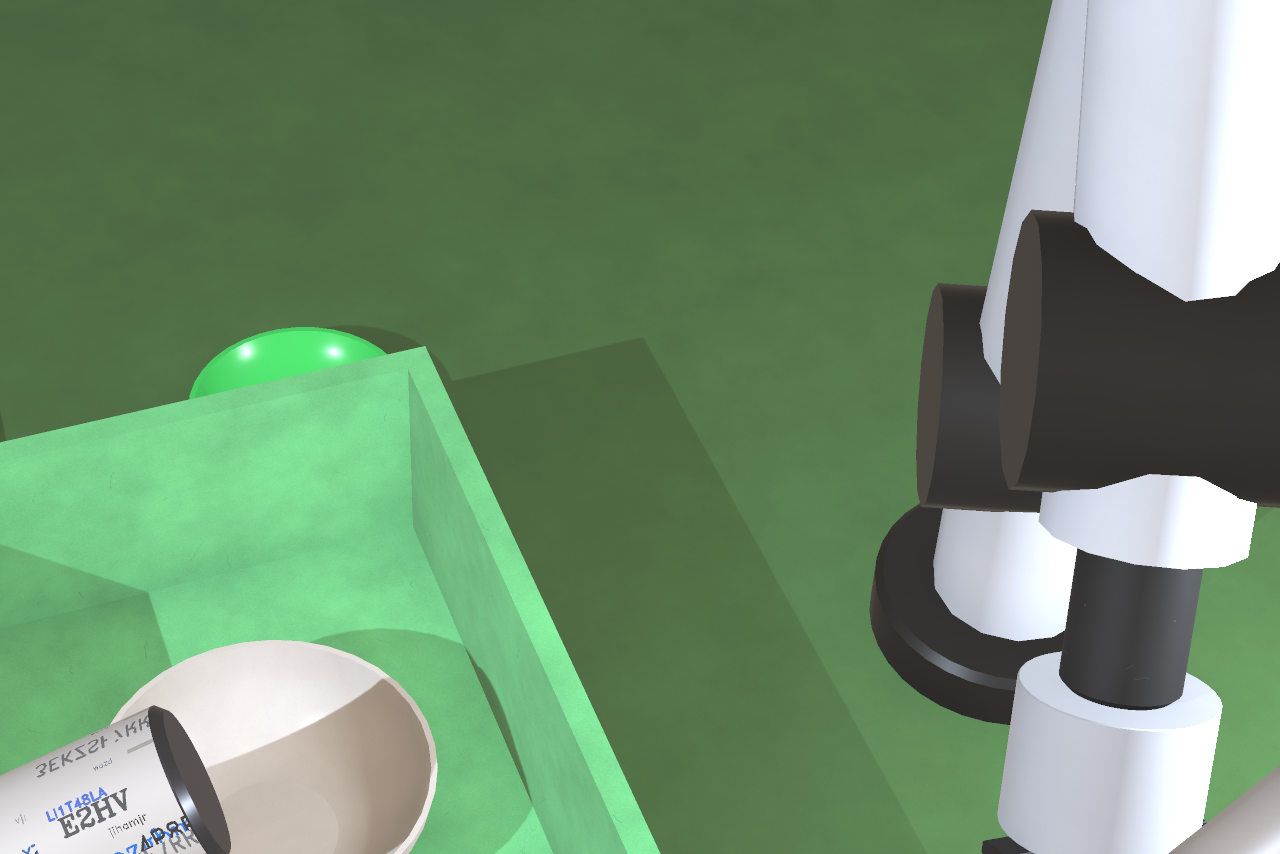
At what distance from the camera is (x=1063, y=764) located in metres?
1.01

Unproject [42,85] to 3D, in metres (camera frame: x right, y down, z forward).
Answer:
(-0.378, -0.216, 1.638)

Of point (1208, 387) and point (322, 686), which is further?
point (322, 686)

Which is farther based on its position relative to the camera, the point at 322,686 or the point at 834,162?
the point at 834,162

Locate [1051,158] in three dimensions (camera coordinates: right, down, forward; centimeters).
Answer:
(16.9, -11.0, 106.1)

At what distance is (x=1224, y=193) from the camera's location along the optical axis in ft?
3.06

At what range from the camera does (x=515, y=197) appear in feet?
5.18

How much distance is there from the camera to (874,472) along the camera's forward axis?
1427mm

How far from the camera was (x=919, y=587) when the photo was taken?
132.2 cm

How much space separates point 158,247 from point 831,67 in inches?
17.92

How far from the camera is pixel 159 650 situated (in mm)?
1314

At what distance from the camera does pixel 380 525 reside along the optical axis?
1.37 m

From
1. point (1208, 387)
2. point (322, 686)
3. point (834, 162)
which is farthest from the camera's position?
point (834, 162)

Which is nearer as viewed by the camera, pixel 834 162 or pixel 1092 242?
pixel 1092 242

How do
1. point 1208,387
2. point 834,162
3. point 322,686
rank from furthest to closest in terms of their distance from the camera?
point 834,162, point 322,686, point 1208,387

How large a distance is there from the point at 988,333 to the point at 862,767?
0.791ft

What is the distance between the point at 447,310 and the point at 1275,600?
1.624ft

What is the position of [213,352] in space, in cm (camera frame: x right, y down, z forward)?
(-24.3, -4.2, 147.3)

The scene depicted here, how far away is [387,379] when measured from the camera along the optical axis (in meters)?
1.30

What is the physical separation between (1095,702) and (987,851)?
0.244ft

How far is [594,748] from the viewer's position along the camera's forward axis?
3.720ft

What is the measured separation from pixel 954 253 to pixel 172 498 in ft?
1.70

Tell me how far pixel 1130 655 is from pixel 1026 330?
13.4cm
